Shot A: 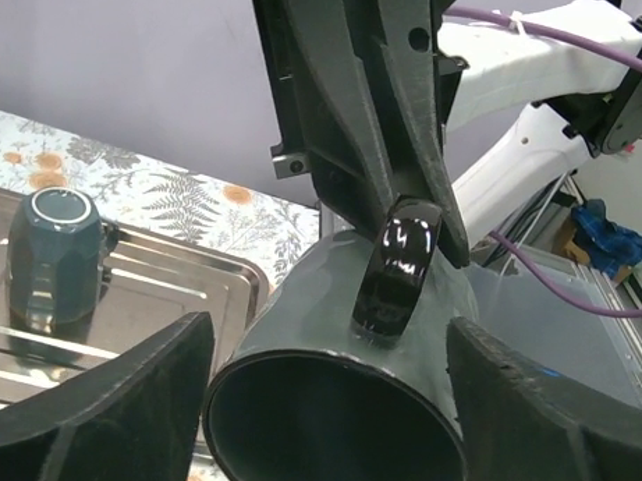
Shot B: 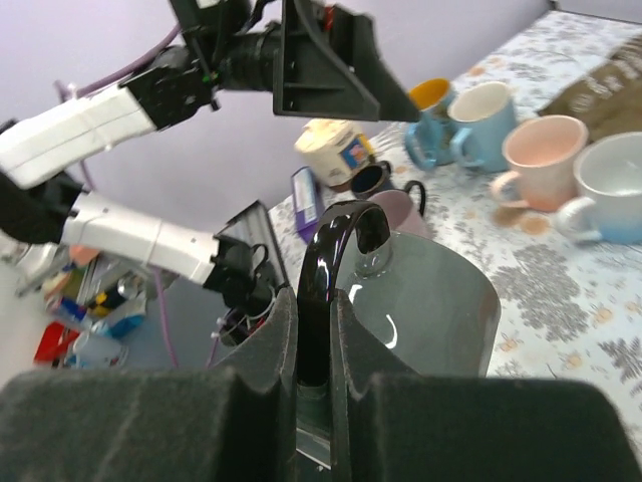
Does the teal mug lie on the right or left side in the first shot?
left

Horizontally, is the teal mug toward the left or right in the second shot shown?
right

